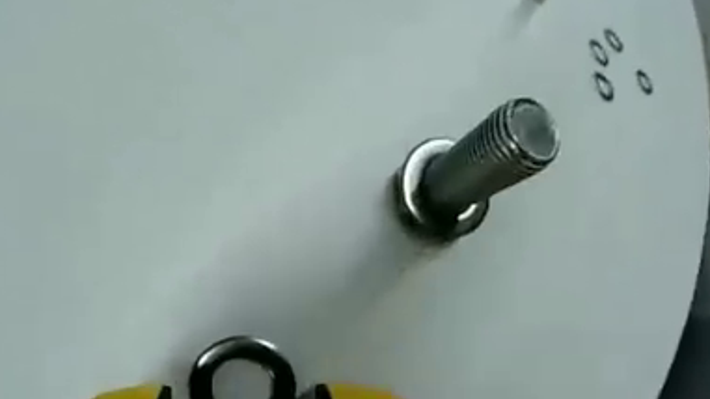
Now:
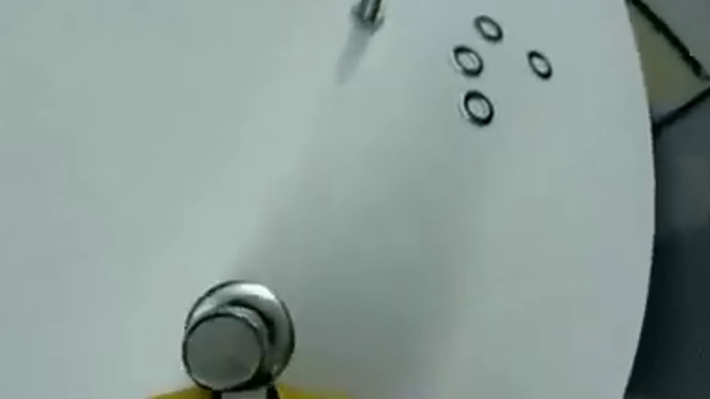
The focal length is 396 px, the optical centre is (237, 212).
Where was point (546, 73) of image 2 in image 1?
[648, 89]
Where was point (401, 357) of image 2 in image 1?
[542, 244]
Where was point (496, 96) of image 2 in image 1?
[615, 86]
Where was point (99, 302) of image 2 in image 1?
[300, 109]
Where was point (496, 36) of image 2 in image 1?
[618, 47]
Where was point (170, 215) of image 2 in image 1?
[383, 59]
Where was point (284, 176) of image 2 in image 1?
[475, 67]
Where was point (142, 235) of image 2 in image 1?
[355, 66]
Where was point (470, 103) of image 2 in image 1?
[599, 81]
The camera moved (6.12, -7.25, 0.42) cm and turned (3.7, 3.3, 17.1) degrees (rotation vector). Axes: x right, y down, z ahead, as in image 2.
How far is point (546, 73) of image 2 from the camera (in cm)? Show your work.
Match in image 1: (648, 89)
Lens distortion: too large to triangulate
Depth by eye ≈ 16.6 cm
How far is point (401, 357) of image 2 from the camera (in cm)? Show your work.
Match in image 1: (542, 244)
Lens distortion: too large to triangulate
Depth by eye ≈ 13.8 cm
